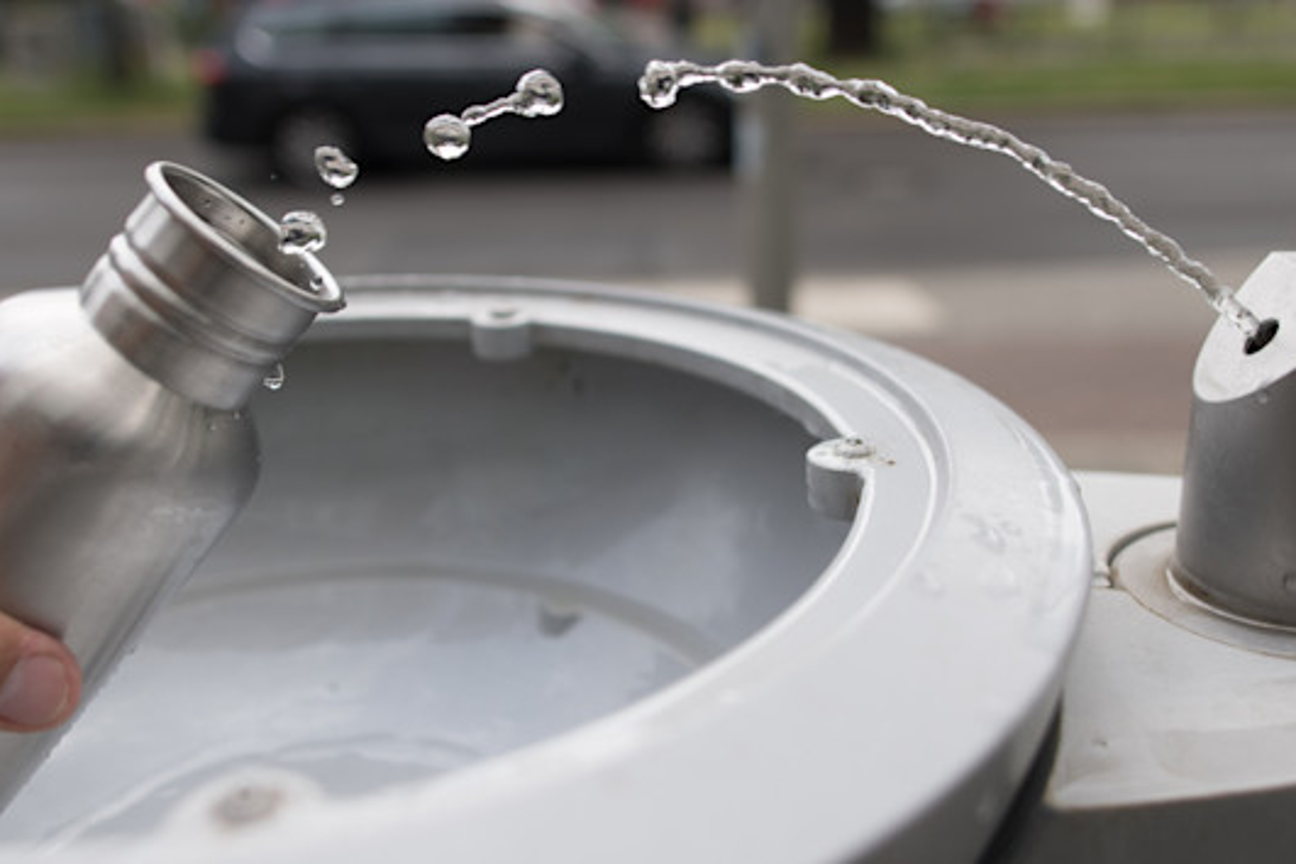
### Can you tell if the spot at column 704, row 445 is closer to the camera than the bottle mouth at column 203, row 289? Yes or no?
no

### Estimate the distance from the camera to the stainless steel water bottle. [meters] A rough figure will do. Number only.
0.38

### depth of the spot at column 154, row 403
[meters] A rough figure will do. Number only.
0.39

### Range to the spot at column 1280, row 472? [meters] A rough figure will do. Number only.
0.41

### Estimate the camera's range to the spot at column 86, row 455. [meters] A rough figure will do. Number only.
0.38

